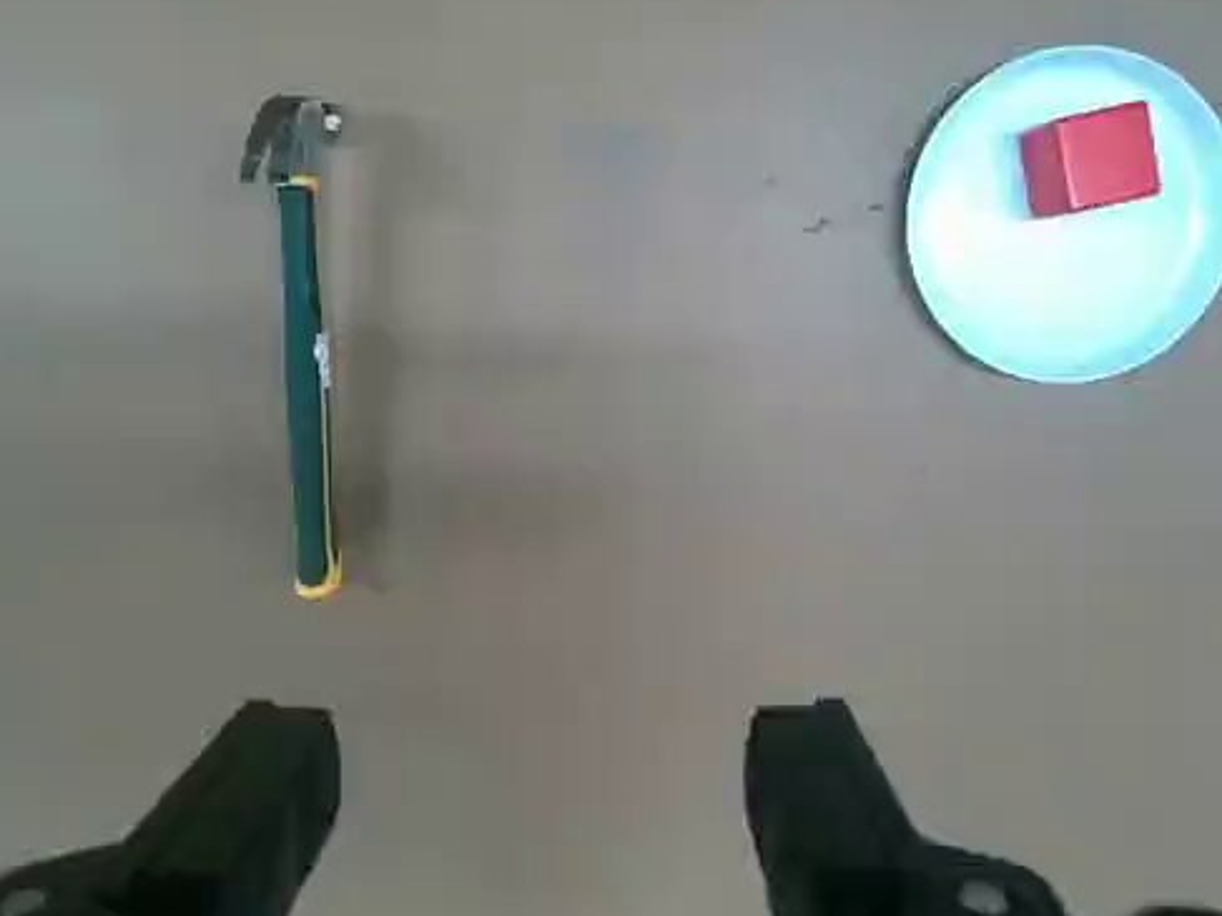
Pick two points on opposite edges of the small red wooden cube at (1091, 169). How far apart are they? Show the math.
Physical size ~ 4.9 cm
Edges: (1081, 113), (1098, 207)
Size in the image = sqrt((1098 - 1081)**2 + (207 - 113)**2) = 96 px
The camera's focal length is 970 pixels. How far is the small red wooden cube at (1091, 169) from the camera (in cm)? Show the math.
Distance from the camera = focal length * physical size / size in the image = 970 * 4.9 / 96 = 49.5 cm
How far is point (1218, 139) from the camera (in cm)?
52.7
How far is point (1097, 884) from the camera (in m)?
0.611
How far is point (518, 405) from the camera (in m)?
0.574
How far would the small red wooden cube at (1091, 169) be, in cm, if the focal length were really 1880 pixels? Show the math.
Distance from the camera = focal length * physical size / size in the image = 1880 * 4.9 / 96 = 96.0 cm
